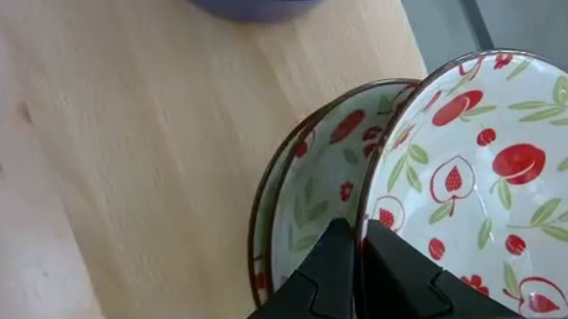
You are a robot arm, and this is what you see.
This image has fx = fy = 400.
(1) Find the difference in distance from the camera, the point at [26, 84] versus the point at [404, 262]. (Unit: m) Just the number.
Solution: 0.100
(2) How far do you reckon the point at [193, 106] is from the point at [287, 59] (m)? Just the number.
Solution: 0.054
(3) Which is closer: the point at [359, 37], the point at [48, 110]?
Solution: point at [48, 110]
